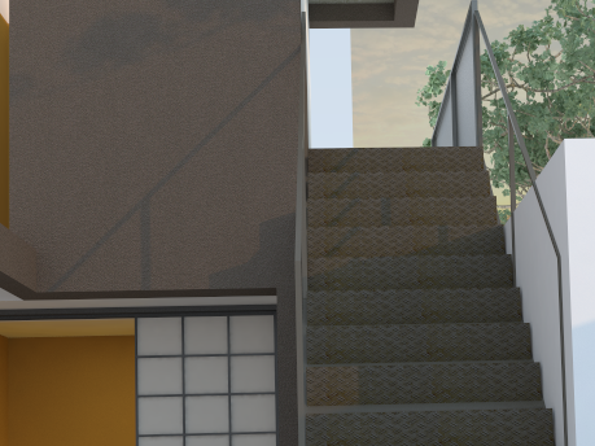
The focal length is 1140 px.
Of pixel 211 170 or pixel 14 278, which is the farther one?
pixel 211 170

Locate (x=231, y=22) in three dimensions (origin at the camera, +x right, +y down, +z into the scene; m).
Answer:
(-0.39, -1.20, 7.25)

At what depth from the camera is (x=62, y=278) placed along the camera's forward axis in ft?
22.8

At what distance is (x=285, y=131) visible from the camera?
7092 millimetres

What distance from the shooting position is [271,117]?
23.3ft

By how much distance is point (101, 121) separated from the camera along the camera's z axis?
714 cm

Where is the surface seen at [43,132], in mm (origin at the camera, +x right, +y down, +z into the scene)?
(-1511, -522, 7135)

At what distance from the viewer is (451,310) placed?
5868mm

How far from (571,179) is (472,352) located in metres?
1.16

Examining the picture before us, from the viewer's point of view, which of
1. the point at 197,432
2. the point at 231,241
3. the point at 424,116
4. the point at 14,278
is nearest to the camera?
the point at 14,278

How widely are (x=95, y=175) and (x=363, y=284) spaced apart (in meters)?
1.90

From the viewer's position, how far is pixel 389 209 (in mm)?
6732

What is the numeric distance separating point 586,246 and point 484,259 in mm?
1455

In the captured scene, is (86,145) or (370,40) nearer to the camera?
(86,145)

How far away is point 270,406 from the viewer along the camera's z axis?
751cm

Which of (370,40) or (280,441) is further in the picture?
(370,40)

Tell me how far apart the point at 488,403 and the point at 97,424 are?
224 inches

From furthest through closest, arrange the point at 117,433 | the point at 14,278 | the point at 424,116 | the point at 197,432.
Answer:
the point at 424,116, the point at 117,433, the point at 197,432, the point at 14,278

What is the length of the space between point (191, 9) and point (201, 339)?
6.81 feet

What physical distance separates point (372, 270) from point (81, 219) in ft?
6.25

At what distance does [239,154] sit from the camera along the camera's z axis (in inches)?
278

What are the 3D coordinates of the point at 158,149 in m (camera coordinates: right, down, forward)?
(-0.83, -0.43, 7.09)

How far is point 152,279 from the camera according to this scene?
693cm
